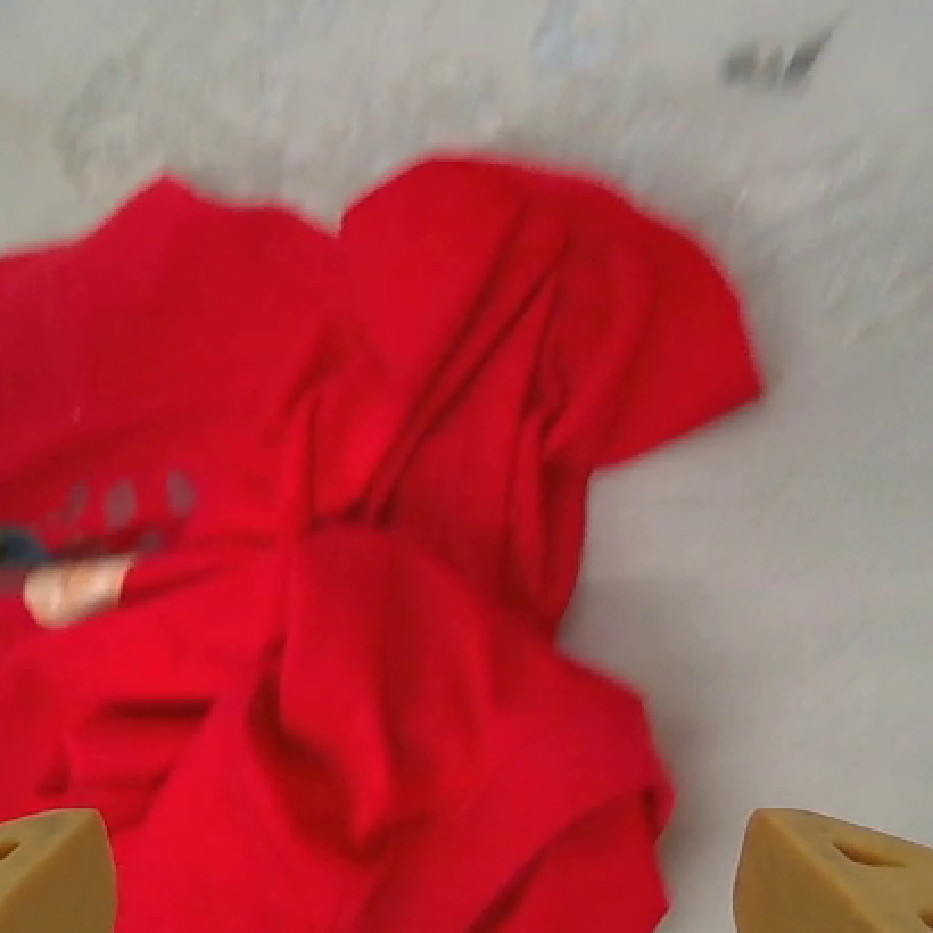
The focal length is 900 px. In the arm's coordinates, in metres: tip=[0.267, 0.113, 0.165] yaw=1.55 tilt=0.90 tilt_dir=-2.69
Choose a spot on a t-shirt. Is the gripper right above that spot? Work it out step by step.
T-shirt: at (356, 649)
Spot straight below the gripper: (737, 829)
Offset right in the image ≈ -0.069 m
Offset up in the image ≈ 0.041 m
Image right, in the arm's axes = (cos(yaw), sin(yaw)) = (cos(1.55), sin(1.55)) = (0.021, 1.000)
Image up, in the arm's axes = (-sin(yaw), cos(yaw)) = (-1.000, 0.021)
Move = offset right × image right + offset up × image up = -0.069 × (0.021, 1.000) + 0.041 × (-1.000, 0.021) = (-0.042, -0.068) m
New position = tip + move = (0.267, 0.113) + (-0.042, -0.068) = (0.225, 0.045) m
Distance to move = √((-0.042)² + (-0.068)²) = 0.080 m
Lined up (within 0.02 m)? 0.080 ≥ 0.02, so no
